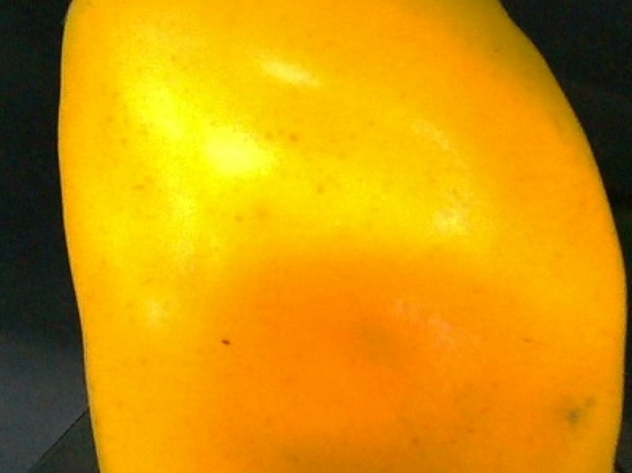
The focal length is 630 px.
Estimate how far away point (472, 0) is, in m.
0.07
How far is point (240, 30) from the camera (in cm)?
5.8
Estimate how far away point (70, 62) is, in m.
0.07
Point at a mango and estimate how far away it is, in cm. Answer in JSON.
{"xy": [343, 248], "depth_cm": 5.7}
